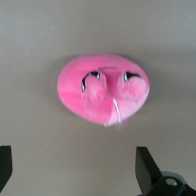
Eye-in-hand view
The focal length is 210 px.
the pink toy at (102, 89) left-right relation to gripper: right
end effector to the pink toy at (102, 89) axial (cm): 18
